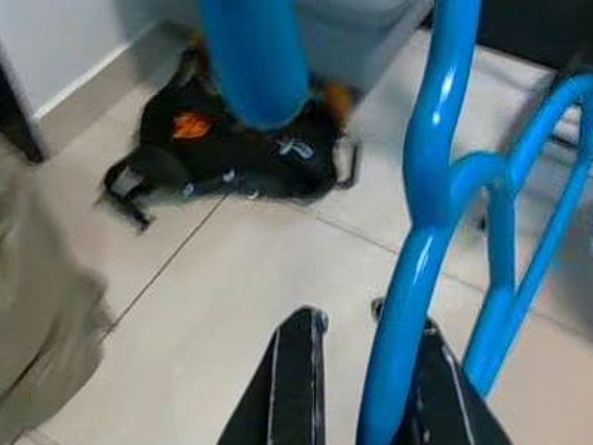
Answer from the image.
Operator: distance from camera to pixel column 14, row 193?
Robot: 78.4 cm.
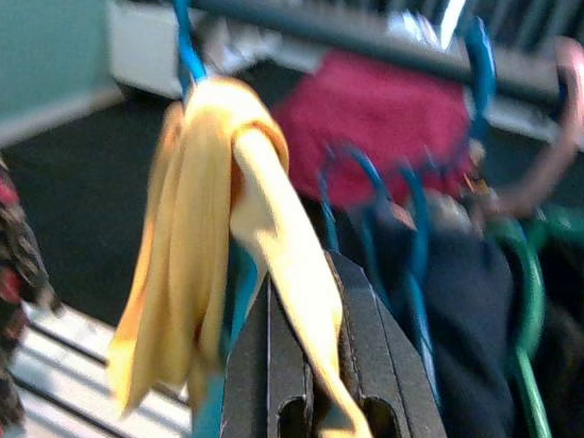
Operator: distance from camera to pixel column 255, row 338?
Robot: 7.3 cm.
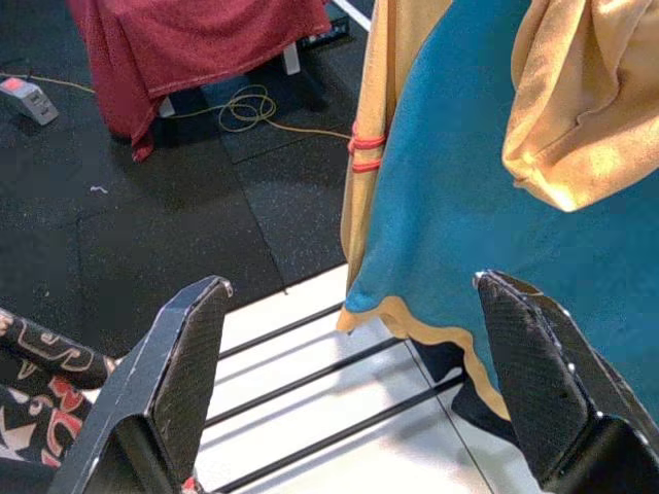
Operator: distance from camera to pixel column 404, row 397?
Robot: 80.9 cm.
